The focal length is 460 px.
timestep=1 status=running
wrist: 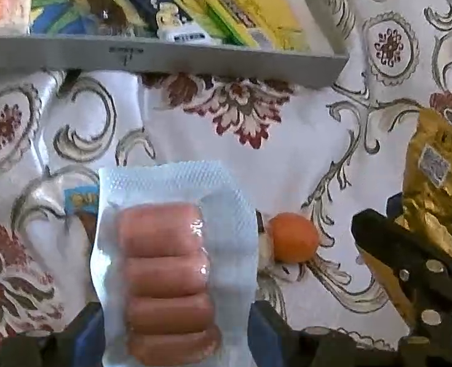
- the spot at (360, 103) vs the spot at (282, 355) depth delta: 28 centimeters
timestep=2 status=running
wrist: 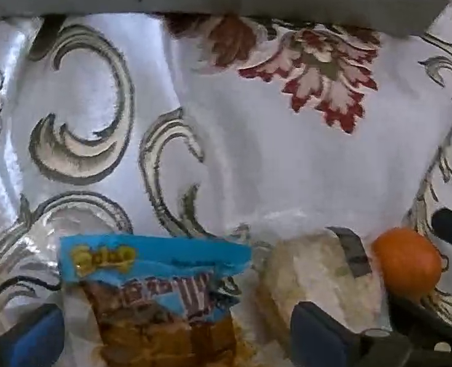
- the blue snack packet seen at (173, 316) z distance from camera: 15 centimeters
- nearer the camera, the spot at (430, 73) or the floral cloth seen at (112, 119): the floral cloth seen at (112, 119)
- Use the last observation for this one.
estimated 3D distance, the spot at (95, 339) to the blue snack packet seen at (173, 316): 3 centimeters
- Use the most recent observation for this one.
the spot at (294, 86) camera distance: 21 centimeters
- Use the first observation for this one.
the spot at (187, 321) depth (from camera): 15 centimeters
